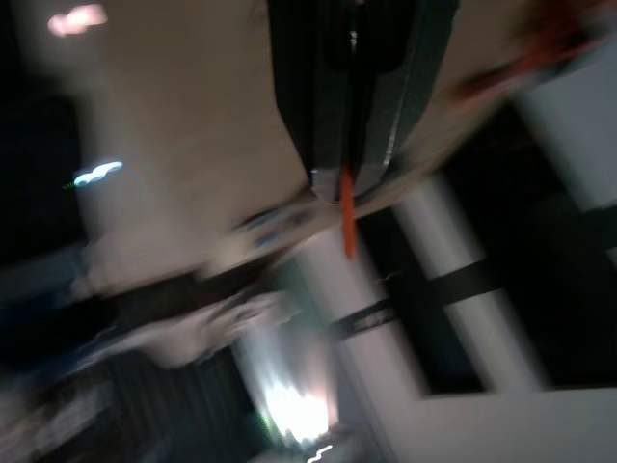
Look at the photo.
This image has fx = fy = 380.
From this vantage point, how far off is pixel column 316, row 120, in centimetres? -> Approx. 7.1 centimeters
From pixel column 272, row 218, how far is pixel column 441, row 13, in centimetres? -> Approx. 86.4 centimeters
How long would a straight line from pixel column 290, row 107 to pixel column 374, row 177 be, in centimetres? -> Approx. 2.9 centimeters
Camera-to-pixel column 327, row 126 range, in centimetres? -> Approx. 7.2 centimeters
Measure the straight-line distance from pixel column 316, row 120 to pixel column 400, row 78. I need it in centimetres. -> Approx. 1.6 centimeters
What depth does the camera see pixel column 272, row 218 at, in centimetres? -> Approx. 91.7 centimeters
